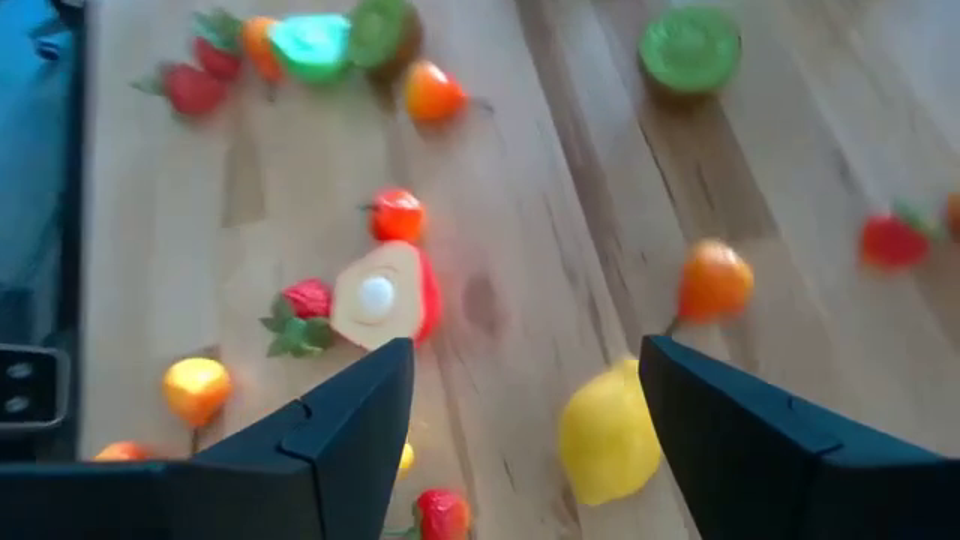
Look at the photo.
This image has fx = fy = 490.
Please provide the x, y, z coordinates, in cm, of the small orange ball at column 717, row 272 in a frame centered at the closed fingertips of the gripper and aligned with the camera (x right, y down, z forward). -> [9.1, -1.8, 10.6]
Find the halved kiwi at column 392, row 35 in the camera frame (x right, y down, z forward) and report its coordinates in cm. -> [-5.6, -13.4, 27.4]
